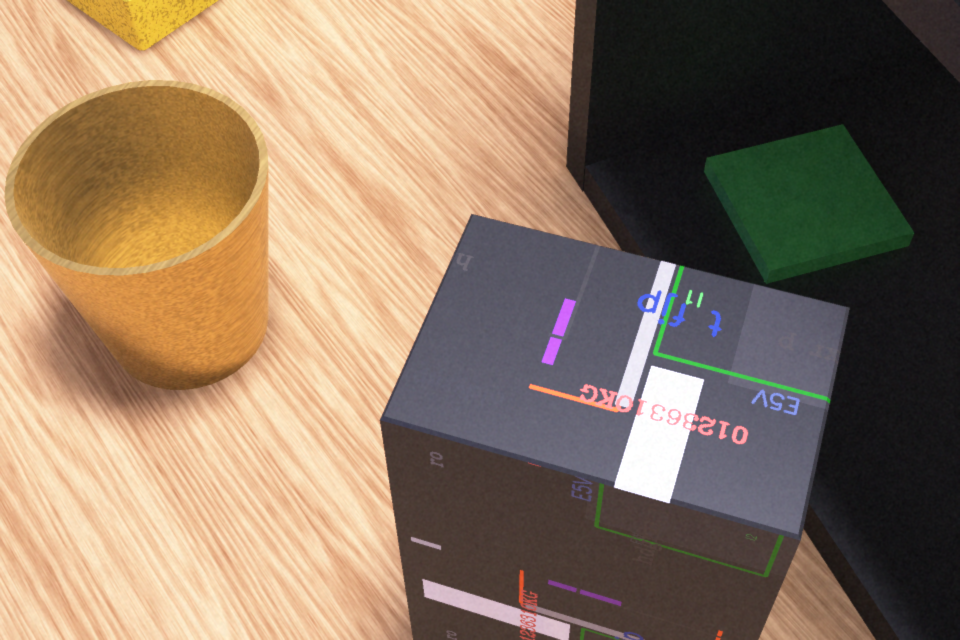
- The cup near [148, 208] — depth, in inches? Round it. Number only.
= 20
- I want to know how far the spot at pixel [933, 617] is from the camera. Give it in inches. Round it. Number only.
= 16
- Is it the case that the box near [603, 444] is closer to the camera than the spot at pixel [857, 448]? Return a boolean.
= True
